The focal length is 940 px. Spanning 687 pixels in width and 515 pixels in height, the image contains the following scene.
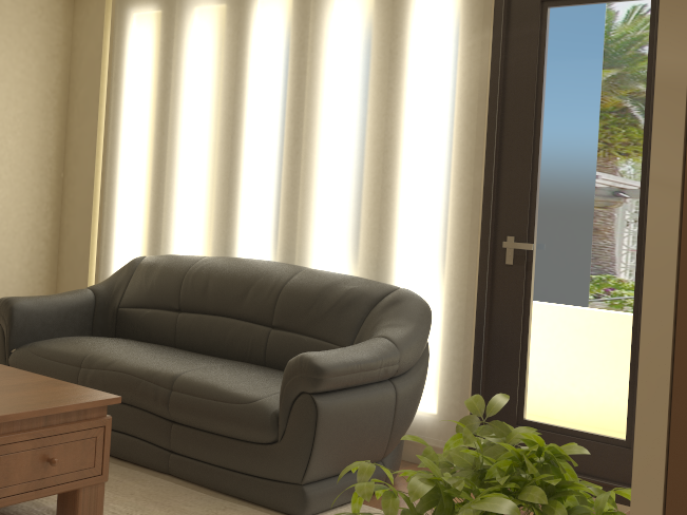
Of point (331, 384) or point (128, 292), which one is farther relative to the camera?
point (128, 292)

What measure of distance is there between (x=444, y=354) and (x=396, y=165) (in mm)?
968

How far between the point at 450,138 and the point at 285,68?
1.17 metres

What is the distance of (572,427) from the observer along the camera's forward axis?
13.7 feet

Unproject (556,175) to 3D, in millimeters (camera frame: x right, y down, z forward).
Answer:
(971, -372, 4218)

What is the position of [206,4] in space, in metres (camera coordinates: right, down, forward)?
(-0.82, -1.51, 5.54)

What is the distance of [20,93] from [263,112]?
1905mm

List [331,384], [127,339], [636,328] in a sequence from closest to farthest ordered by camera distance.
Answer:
[331,384] < [636,328] < [127,339]

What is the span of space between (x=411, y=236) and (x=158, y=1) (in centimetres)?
242

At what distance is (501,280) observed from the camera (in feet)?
14.3

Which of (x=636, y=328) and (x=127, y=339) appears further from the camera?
(x=127, y=339)

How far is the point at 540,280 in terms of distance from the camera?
4.28 metres

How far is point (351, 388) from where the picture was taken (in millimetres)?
3883

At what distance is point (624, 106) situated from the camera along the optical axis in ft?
13.1

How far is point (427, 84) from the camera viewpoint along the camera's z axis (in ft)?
15.0

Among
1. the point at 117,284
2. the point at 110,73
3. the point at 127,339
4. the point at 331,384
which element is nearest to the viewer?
the point at 331,384

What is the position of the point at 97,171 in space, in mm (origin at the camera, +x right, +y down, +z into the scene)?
(-1633, -574, 6253)

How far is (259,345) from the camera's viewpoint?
465 centimetres

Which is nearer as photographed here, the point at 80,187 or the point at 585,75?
the point at 585,75

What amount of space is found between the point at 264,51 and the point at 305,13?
352mm

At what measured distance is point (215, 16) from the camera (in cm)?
549

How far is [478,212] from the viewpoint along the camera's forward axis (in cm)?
439

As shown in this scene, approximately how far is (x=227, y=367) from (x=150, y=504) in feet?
2.39
